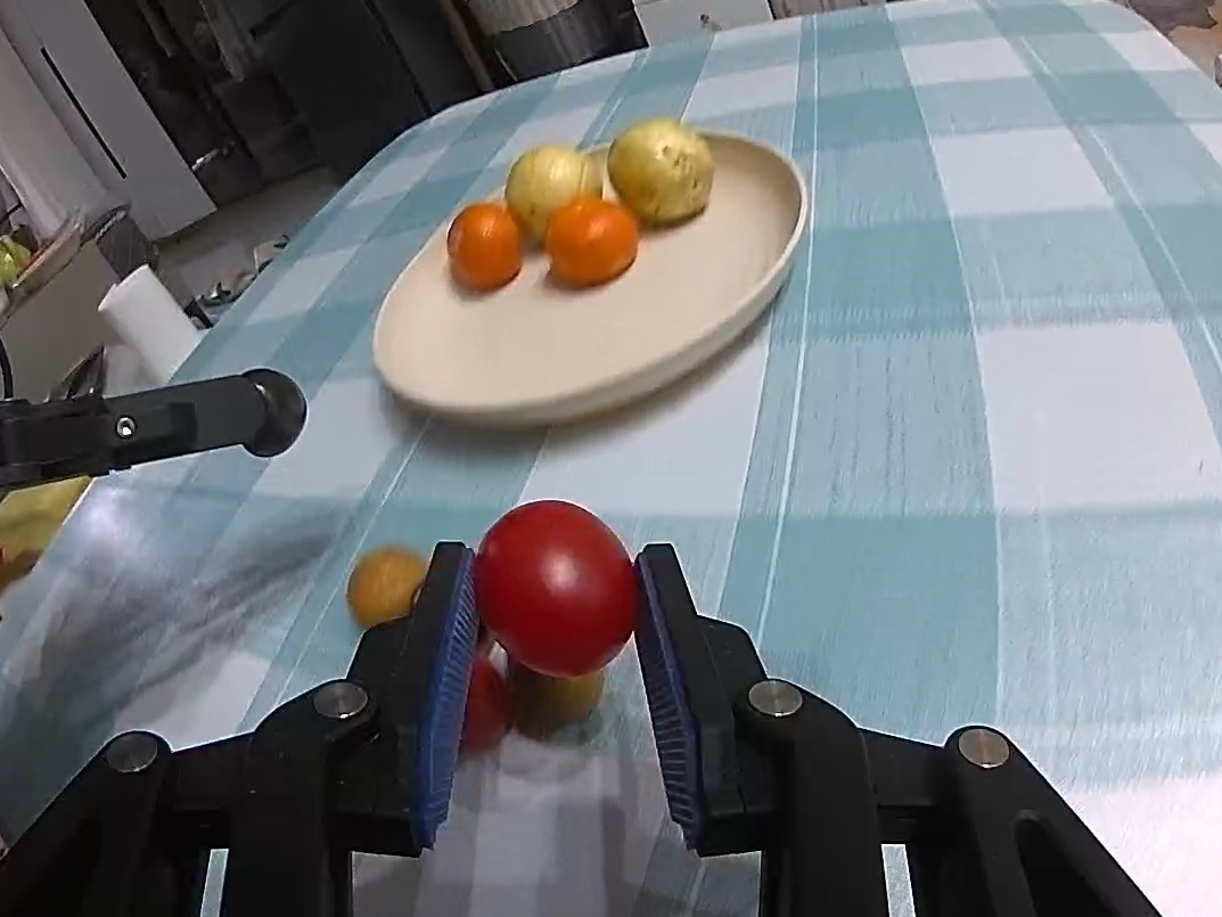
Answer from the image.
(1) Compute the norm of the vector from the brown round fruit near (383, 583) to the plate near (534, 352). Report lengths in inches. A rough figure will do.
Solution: 5 in.
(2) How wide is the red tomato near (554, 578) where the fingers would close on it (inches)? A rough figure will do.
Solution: 1 in.
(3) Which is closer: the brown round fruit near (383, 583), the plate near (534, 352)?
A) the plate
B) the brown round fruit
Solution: B
